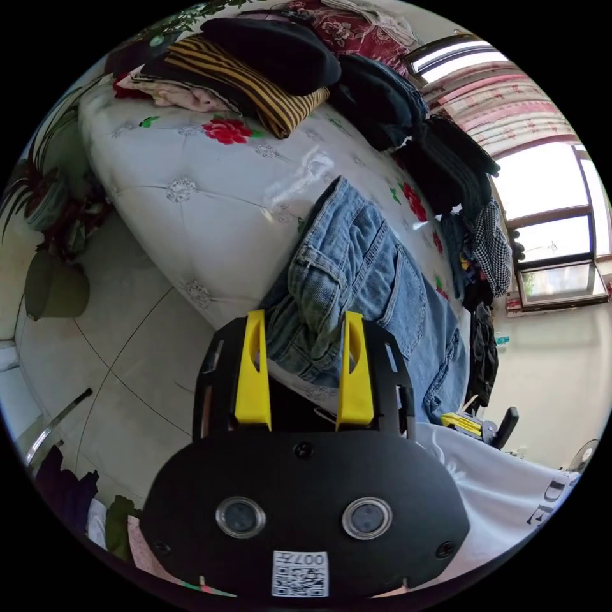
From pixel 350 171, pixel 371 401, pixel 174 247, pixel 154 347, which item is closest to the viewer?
pixel 371 401

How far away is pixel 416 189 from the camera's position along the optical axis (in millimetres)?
474

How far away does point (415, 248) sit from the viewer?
386 millimetres

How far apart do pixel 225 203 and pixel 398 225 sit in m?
0.359

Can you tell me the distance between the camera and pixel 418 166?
42.2cm

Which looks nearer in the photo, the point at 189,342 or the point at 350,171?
the point at 350,171

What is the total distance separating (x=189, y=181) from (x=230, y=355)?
19.5cm

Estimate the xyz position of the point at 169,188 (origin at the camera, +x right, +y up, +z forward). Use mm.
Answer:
(-147, 131, 129)

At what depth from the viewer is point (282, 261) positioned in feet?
0.627

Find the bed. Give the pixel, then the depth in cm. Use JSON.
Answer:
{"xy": [192, 183], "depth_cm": 14.0}

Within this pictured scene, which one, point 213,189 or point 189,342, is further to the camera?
point 189,342

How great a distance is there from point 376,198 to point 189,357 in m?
0.948

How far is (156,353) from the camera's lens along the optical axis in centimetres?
65.9

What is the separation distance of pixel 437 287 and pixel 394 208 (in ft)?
0.860

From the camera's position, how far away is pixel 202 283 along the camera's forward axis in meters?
0.160

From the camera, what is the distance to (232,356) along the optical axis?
83 millimetres

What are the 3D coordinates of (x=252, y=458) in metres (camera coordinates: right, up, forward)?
(-0.017, -0.045, 0.043)

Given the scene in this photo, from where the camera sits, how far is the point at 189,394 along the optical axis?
71.6 cm
